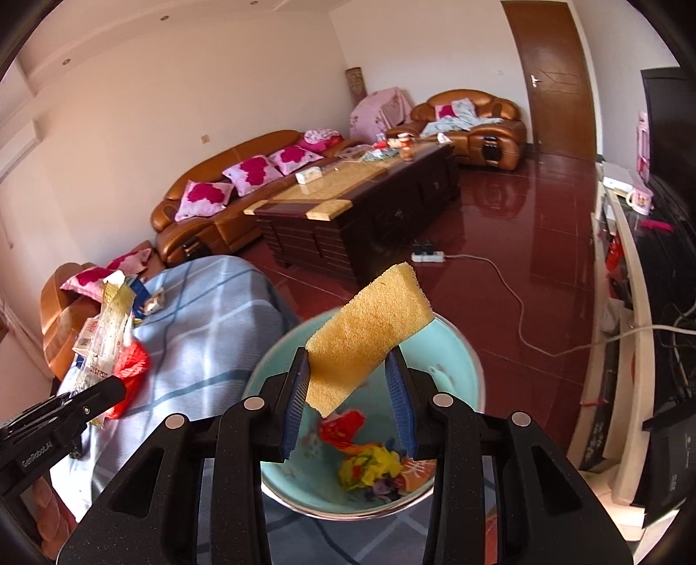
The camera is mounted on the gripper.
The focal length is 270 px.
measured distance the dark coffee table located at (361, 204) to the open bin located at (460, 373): 100cm
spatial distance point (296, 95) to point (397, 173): 275cm
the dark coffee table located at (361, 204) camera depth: 113cm
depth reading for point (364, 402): 37cm
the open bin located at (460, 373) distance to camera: 23cm
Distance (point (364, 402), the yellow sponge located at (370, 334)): 30cm
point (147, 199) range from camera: 211cm
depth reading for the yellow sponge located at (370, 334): 11cm
